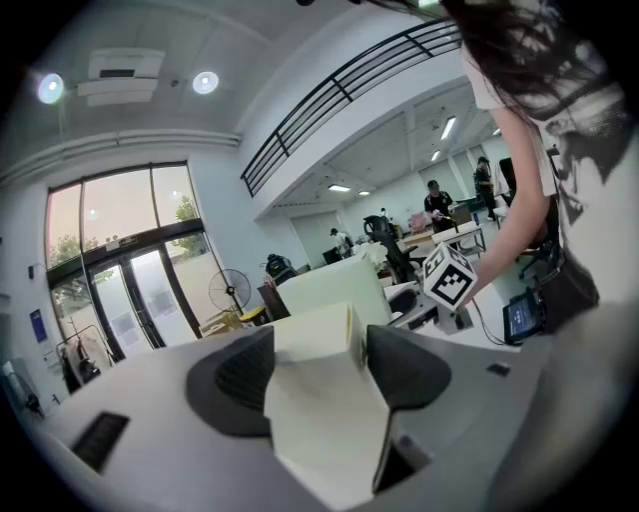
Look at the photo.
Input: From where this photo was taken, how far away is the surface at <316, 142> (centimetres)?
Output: 214.3 centimetres
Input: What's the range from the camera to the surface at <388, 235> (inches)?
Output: 40.1 inches
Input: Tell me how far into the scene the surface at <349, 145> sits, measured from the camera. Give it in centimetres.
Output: 251.2 centimetres
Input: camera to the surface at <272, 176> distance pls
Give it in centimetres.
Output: 284.2 centimetres
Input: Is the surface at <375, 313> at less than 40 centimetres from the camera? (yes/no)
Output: yes
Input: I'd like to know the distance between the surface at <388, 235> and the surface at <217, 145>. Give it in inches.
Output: 186.6 inches
